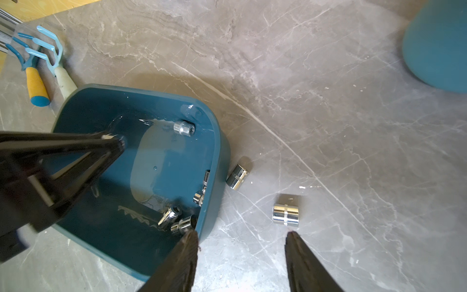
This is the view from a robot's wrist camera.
<question>If horizontal pixel positions are counted from the image's left edge, is the shiny metal socket at pixel (284, 212)'s value smaller or larger than the gripper's?
[a] smaller [b] larger</question>
<answer>[b] larger</answer>
<question>If y grows downward from the top of the photo, does the shiny metal socket at pixel (284, 212) have a bigger y than the silver socket at pixel (184, 128)?
[a] yes [b] no</question>
<answer>[a] yes</answer>
<question>After the shiny metal socket at pixel (284, 212) and the silver socket at pixel (184, 128) trade places, the silver socket at pixel (184, 128) ends up on which side of where it started in the image, left or right?
[a] left [b] right</question>
<answer>[b] right</answer>
<question>In pixel coordinates with the origin at the top-left and y increasing downward, which has the larger y value: the shiny metal socket at pixel (284, 212) or the silver socket at pixel (184, 128)?
[a] the shiny metal socket [b] the silver socket</question>
<answer>[a] the shiny metal socket</answer>
